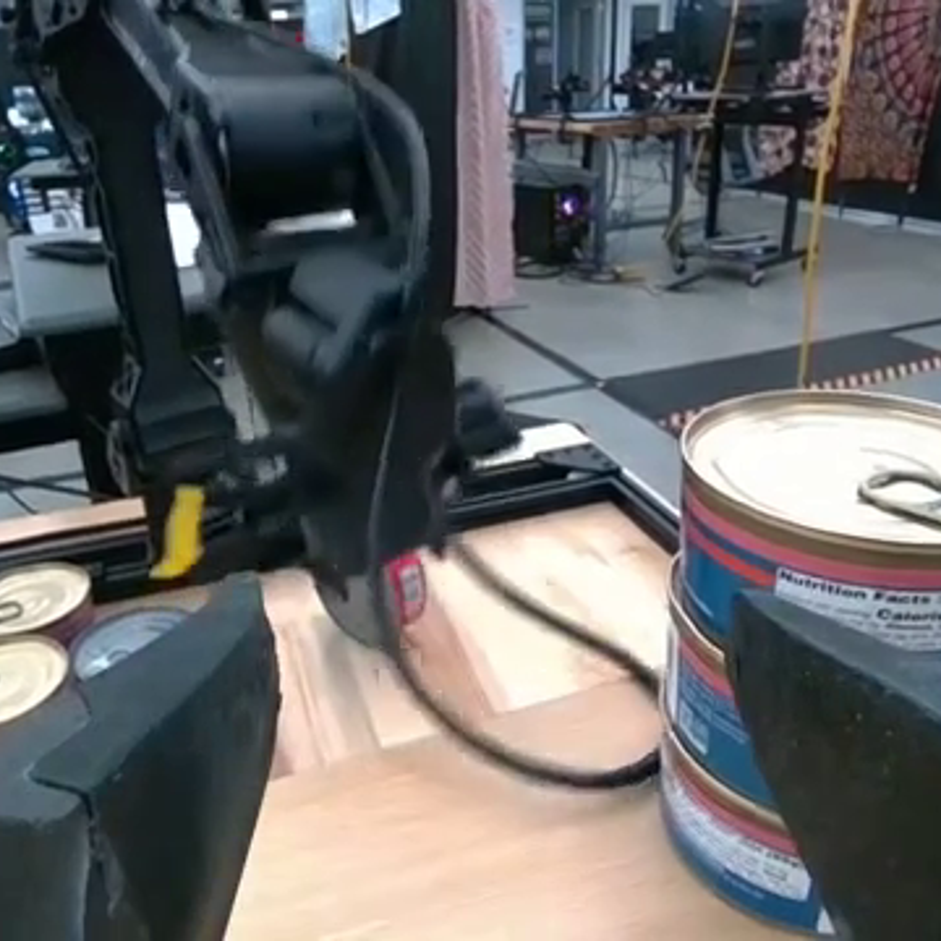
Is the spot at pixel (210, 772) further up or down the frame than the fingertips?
In the frame, the spot at pixel (210, 772) appears further down.
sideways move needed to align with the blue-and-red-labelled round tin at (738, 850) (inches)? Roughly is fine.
Looks like 3 inches to the right.
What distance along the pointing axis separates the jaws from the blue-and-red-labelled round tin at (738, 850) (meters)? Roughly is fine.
Still 0.08 meters.
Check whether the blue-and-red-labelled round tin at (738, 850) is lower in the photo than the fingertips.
Yes.
